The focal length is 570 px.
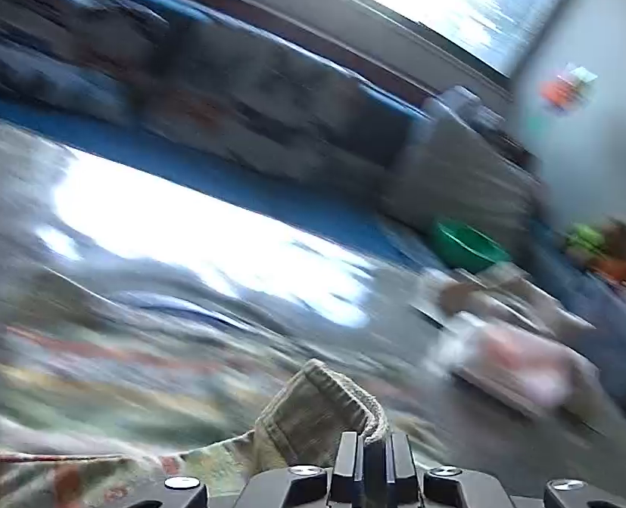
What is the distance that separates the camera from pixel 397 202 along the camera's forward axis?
207.9cm

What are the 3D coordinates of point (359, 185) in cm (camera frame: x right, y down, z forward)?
(17.0, -25.8, 210.6)

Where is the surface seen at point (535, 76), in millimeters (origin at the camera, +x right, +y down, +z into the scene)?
(1204, -1012, 2854)

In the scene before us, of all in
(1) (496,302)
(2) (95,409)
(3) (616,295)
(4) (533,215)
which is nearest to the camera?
(2) (95,409)

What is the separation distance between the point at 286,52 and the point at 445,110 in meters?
0.69

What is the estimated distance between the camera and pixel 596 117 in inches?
93.04

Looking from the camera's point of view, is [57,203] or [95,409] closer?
[95,409]

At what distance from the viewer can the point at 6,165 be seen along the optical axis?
491 mm

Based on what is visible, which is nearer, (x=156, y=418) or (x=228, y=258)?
(x=156, y=418)

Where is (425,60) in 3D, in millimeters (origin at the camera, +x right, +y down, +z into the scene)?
(555, -1008, 2758)

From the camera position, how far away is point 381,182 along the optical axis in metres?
2.14

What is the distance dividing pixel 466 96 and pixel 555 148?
618 millimetres

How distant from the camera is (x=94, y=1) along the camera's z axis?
1590 mm

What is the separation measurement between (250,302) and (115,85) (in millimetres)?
1416

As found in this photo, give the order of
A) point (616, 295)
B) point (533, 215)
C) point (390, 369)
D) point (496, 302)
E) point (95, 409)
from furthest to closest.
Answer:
1. point (533, 215)
2. point (616, 295)
3. point (496, 302)
4. point (390, 369)
5. point (95, 409)

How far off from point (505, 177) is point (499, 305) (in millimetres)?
1683

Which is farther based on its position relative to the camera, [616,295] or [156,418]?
[616,295]

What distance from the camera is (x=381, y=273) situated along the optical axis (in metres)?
0.70

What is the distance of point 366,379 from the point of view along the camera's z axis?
1.580 feet

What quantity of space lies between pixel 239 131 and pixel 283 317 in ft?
4.62

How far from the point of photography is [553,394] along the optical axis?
53.7cm

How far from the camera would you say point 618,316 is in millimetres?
1642

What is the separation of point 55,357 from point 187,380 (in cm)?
9.3
